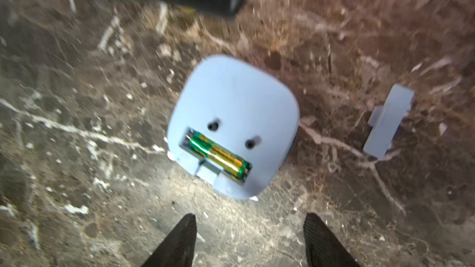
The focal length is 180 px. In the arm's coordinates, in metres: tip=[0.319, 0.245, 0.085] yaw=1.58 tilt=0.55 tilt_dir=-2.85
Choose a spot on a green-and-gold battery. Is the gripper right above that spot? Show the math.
Green-and-gold battery: pixel (219, 154)
Spot straight below the gripper: (256, 201)
Gap right in the picture ~ -0.027 m
Gap up in the picture ~ 0.030 m
Picture right, in the arm's axes = (cos(yaw), sin(yaw)) = (cos(1.58), sin(1.58)) = (-0.009, 1.000)
Picture up, in the arm's axes = (-sin(yaw), cos(yaw)) = (-1.000, -0.009)
Move = gap right * picture right + gap up * picture up = -0.027 * (-0.009, 1.000) + 0.030 * (-1.000, -0.009) = (-0.030, -0.027) m
Target = tip + move = (0.319, 0.245) + (-0.030, -0.027) = (0.289, 0.218) m
Length of the move = sqrt((-0.030)**2 + (-0.027)**2) = 0.040 m
Lined up (within 0.02 m)? 0.040 >= 0.02, so no
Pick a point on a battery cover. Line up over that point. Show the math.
Battery cover: pixel (388, 123)
Spot straight below the gripper: (256, 201)
Gap right in the picture ~ 0.103 m
Gap up in the picture ~ 0.053 m
Picture right, in the arm's axes = (cos(yaw), sin(yaw)) = (cos(1.58), sin(1.58)) = (-0.009, 1.000)
Picture up, in the arm's axes = (-sin(yaw), cos(yaw)) = (-1.000, -0.009)
Move = gap right * picture right + gap up * picture up = 0.103 * (-0.009, 1.000) + 0.053 * (-1.000, -0.009) = (-0.054, 0.103) m
Target = tip + move = (0.319, 0.245) + (-0.054, 0.103) = (0.265, 0.348) m
Length of the move = sqrt((-0.054)**2 + 0.103**2) = 0.116 m
Lined up before the move (within 0.02 m)? 0.116 >= 0.02, so no
